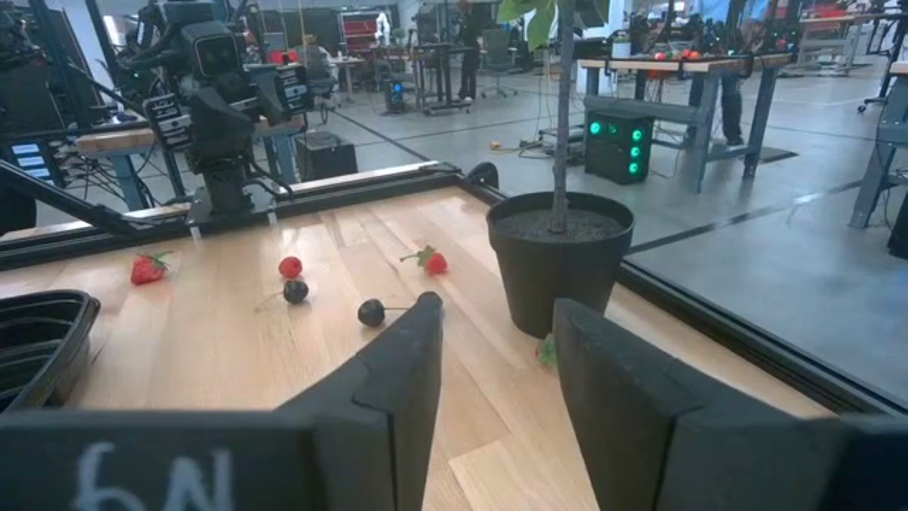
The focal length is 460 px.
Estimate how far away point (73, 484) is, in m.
0.036
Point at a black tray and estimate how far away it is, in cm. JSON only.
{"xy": [46, 318], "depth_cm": 42.2}
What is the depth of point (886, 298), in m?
1.611
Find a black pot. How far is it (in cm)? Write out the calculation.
Location: (559, 268)
Endpoints: (501, 275), (630, 238)
Apparent size = √((630 − 501)² + (275 − 238)²) = 134 px
Physical size ≈ 10.7 cm
Depth = focal length × physical size / apparent size = 460 × 10.7 / 134 = 36.7 cm
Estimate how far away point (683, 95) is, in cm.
293.2
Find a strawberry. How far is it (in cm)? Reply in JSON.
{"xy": [149, 268], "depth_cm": 54.8}
